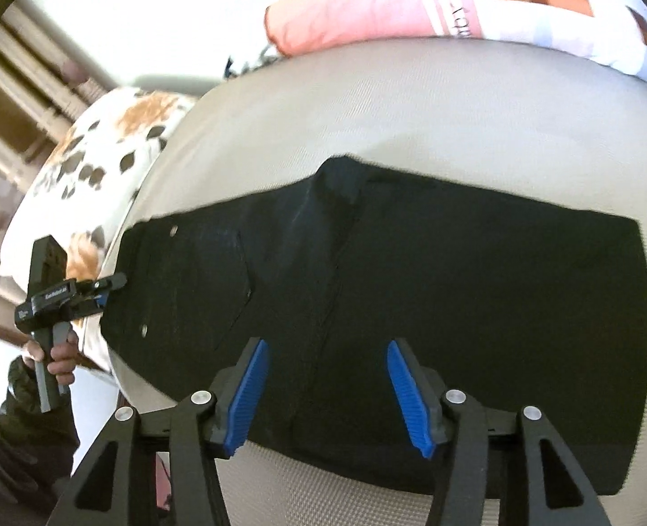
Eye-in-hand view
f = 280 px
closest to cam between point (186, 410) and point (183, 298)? point (186, 410)
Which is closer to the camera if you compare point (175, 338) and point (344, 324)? point (344, 324)
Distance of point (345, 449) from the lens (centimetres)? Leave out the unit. 14.4
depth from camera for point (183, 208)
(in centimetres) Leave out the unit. 34.0
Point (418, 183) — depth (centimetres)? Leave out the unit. 19.5
